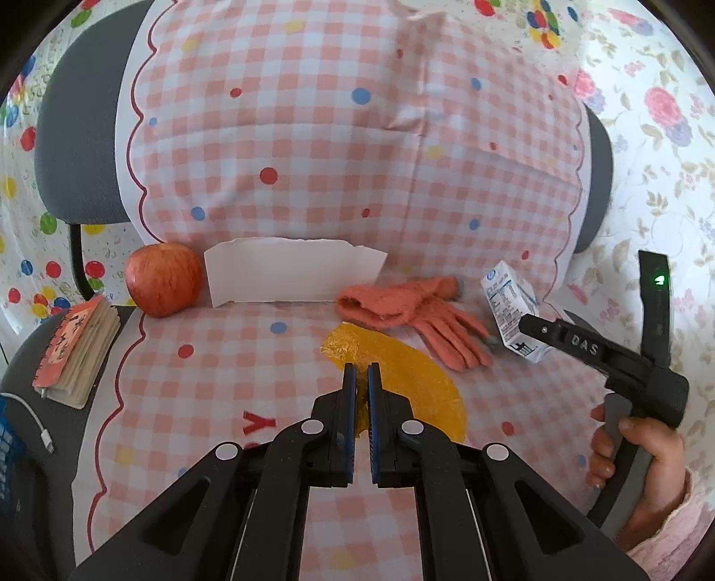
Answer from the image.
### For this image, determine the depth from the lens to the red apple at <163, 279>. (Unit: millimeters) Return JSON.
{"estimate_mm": 195}

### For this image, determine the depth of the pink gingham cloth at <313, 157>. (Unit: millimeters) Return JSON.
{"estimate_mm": 196}

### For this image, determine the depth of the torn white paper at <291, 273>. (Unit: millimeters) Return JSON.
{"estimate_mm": 247}

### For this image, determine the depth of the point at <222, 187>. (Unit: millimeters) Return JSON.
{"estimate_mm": 198}

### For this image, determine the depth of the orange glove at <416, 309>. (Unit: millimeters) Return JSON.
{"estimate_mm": 256}

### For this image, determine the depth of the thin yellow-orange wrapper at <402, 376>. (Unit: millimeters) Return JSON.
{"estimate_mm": 129}

